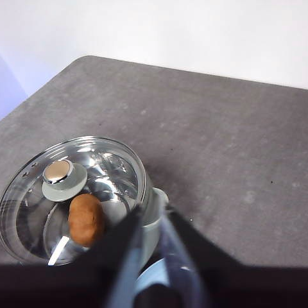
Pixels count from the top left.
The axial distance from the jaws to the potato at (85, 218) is 27.9 centimetres.
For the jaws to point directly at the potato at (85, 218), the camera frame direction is down.
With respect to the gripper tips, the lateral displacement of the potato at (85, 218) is 10.8 centimetres to the left.
